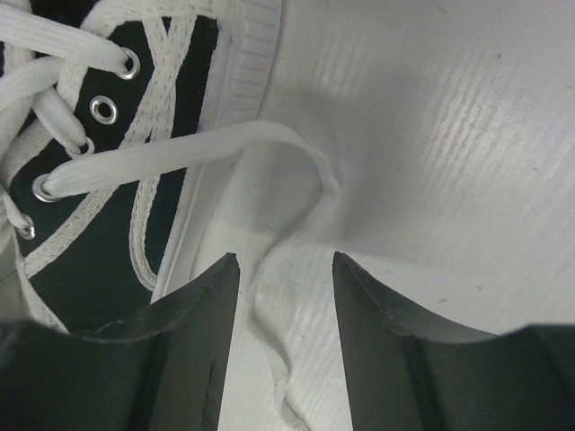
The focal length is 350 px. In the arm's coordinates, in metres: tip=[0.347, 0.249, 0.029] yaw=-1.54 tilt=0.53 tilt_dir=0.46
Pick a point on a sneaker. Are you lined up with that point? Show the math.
Sneaker: at (106, 76)
Going straight down, the gripper lands at: (292, 238)
Error right in the picture: about -0.046 m
Error up in the picture: about 0.071 m
Picture right, in the arm's axes = (cos(yaw), sin(yaw)) = (cos(-1.54), sin(-1.54)) = (0.031, -1.000)
Picture up, in the arm's axes = (-sin(yaw), cos(yaw)) = (1.000, 0.031)
Move = error right * picture right + error up * picture up = -0.046 * (0.031, -1.000) + 0.071 * (1.000, 0.031) = (0.070, 0.048) m
New position = tip + move = (0.347, 0.249) + (0.070, 0.048) = (0.417, 0.297) m
Distance to move = sqrt(0.070^2 + 0.048^2) = 0.085 m
Lined up (within 0.02 m)? 0.085 >= 0.02, so no
